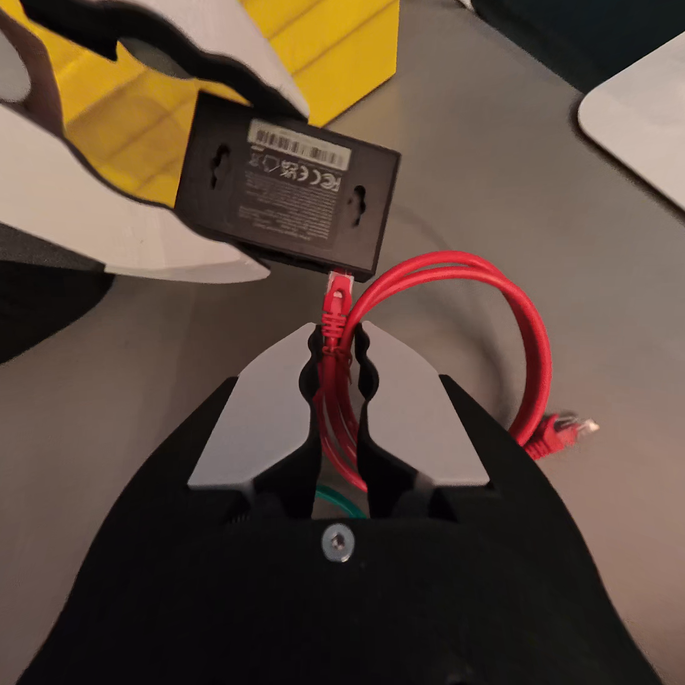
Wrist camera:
Measured from the camera, the surface at (172, 234) is 9.5 cm away.
From the viewpoint of this photo, the surface at (285, 206) is 11.5 cm away.
Of the two, the surface at (619, 188) and the surface at (172, 439), the farther is the surface at (619, 188).
The picture puts the surface at (99, 364) at a depth of 24.5 cm.
The distance from the camera to the surface at (365, 63) is 22.6 cm.
Seen from the camera, the surface at (245, 93) lies at a depth of 10.5 cm.
distance from the surface at (172, 234) to the surface at (99, 364) is roughly 22.0 cm
